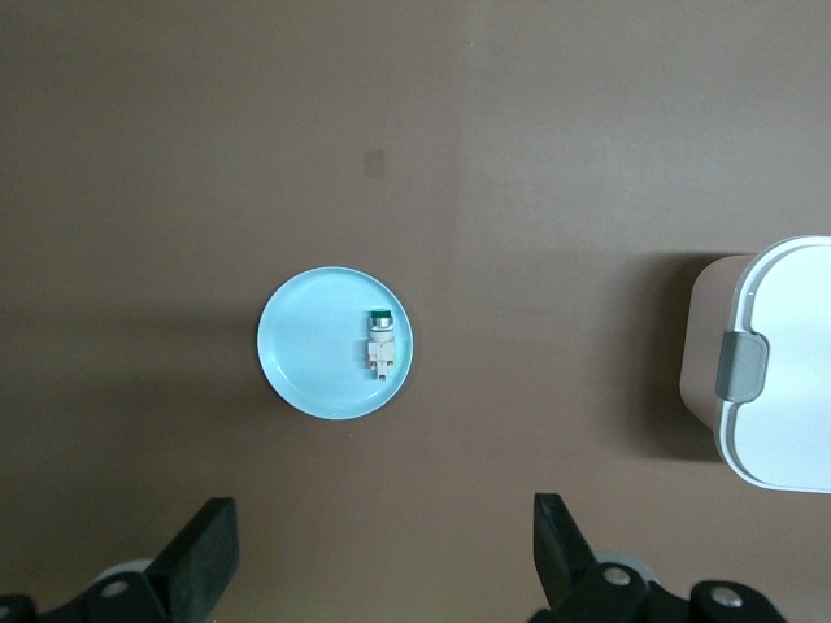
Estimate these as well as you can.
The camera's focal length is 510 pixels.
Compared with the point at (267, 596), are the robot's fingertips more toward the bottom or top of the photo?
top

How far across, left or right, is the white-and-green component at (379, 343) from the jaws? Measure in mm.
left: 36 millimetres

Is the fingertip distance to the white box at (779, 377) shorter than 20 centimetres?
no

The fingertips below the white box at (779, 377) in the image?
yes

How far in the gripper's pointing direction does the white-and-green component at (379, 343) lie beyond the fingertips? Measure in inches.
16 inches

